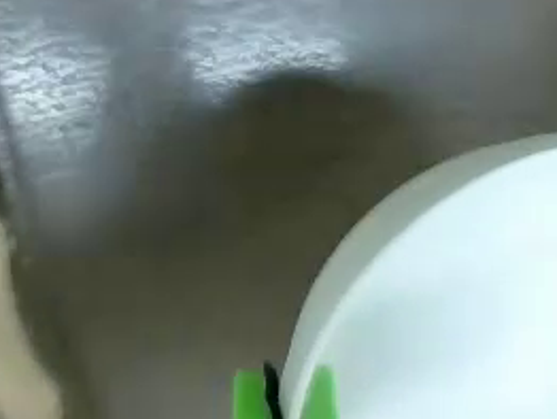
Query: depth from camera for the spot at pixel (392,115)
Result: About 10 inches.
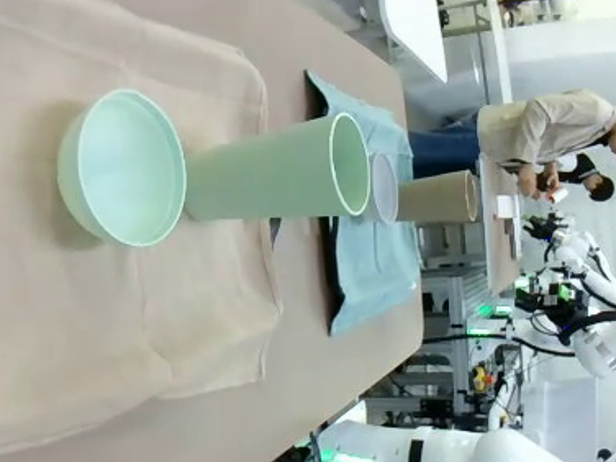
Query: depth from camera for the spot at pixel (100,48)
Result: About 19 inches.
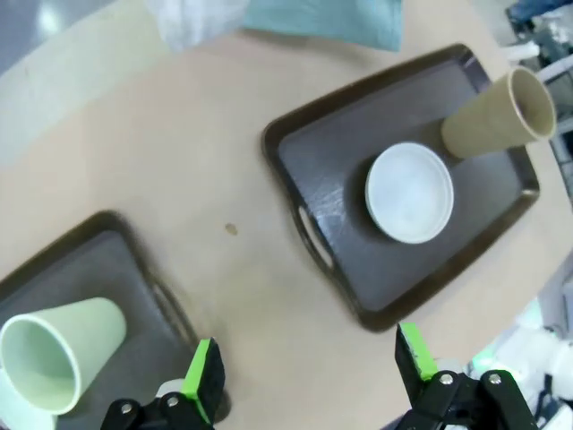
Query: depth from camera for the spot at pixel (168,33)
Result: About 14 inches.
